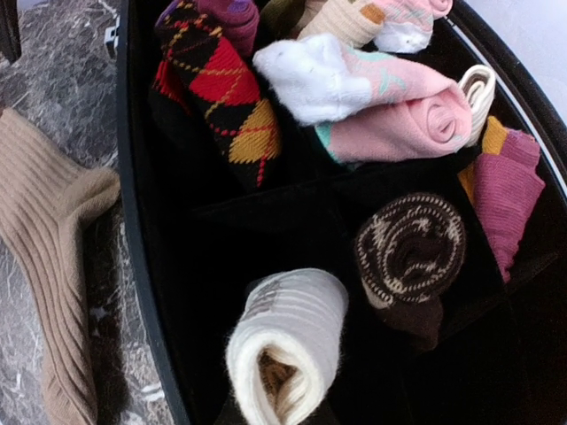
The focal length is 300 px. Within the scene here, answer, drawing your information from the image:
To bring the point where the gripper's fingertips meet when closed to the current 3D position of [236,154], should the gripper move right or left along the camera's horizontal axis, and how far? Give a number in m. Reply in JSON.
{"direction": "left", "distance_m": 0.020}

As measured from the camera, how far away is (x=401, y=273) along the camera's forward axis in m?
0.093

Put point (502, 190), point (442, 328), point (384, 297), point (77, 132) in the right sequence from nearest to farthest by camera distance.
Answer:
point (384, 297)
point (442, 328)
point (502, 190)
point (77, 132)

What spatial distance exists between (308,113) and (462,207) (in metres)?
0.098

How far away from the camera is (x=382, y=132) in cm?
13.8

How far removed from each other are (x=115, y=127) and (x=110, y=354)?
15.4 centimetres

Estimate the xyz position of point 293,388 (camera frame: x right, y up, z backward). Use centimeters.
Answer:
(0.4, -4.3, -6.6)

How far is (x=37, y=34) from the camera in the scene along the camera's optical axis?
233 mm

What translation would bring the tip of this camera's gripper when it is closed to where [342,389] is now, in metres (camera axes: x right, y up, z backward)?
(0.027, -0.020, -0.014)

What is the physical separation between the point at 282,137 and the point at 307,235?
2.09 inches

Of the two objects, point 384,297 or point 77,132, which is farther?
point 77,132

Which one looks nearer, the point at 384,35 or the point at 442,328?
the point at 442,328

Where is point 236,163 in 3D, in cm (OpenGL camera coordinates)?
(-1.9, 2.5, -14.9)

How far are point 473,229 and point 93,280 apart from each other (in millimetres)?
216

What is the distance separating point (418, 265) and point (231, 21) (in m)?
0.138

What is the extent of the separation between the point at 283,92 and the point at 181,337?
105 mm

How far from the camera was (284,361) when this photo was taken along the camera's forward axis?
6.7 centimetres

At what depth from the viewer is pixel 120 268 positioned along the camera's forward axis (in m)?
0.160

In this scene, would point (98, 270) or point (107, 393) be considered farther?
point (98, 270)

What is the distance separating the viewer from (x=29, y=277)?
0.134 metres

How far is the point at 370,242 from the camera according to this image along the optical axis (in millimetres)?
104

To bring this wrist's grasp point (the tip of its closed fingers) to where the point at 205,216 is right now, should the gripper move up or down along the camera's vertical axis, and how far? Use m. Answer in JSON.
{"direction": "up", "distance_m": 0.051}

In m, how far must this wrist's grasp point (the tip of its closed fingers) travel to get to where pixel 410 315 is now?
0.050

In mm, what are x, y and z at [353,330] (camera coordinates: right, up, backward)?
(32, -48, -116)

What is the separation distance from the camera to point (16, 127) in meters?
0.181

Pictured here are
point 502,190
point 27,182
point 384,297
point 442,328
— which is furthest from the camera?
point 27,182

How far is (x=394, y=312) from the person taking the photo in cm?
9.8
